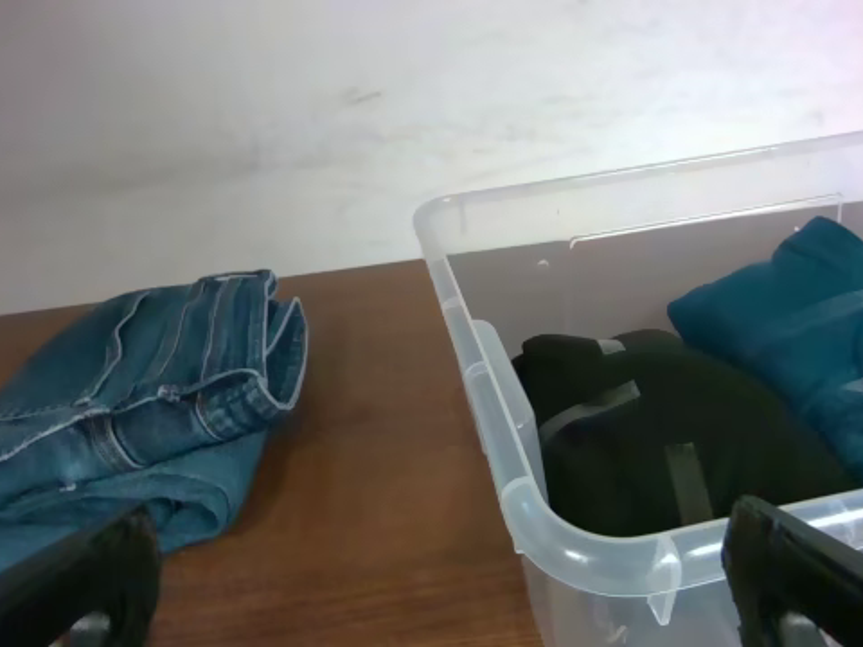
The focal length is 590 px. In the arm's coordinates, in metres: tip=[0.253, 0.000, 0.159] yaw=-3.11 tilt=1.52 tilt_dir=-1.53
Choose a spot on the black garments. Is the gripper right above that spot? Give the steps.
Black garments: at (660, 441)
Spot straight below the gripper: below the image
Offset right in the image ≈ 0.084 m
Offset up in the image ≈ 0.133 m
Image right, in the arm's axes = (cos(yaw), sin(yaw)) = (cos(-3.11), sin(-3.11)) = (-1.000, -0.032)
Image up, in the arm's axes = (-sin(yaw), cos(yaw)) = (0.032, -1.000)
Move = offset right * image right + offset up * image up = 0.084 * (-1.000, -0.032) + 0.133 * (0.032, -1.000) = (-0.080, -0.136) m
Target = tip + move = (0.253, 0.000) + (-0.080, -0.136) = (0.173, -0.136) m
Length of the move = sqrt((-0.080)^2 + (-0.136)^2) = 0.158 m
Lined up (within 0.02 m)? 0.158 >= 0.02, so no
